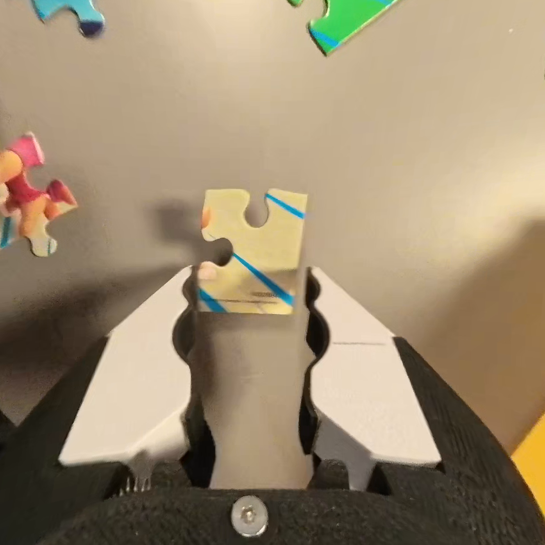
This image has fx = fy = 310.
From this vantage point, how far off is the spot at (x=523, y=138) (cm)? Round it.
Close to 17 cm.
From this vantage point, how far off is the spot at (x=234, y=107) (cm)? Round it.
Close to 16 cm.
From this vantage point, how far off is the spot at (x=390, y=436) (cm)? Round it.
Close to 7 cm.
From this vantage point, how far off is the spot at (x=326, y=165) (cm)? Round it.
Close to 17 cm.
From this vantage point, how far off is the spot at (x=352, y=106) (cm)? Round it.
Close to 17 cm.
From this vantage point, how far off is the spot at (x=395, y=366) (cm)? Round it.
Close to 8 cm.
What distance separates the spot at (x=391, y=378) from the camera (cm)? Round it.
8 cm or so.
what's the real distance the spot at (x=326, y=165) to the spot at (x=391, y=378)
(Unit: cm) Round it.
They're about 12 cm apart.
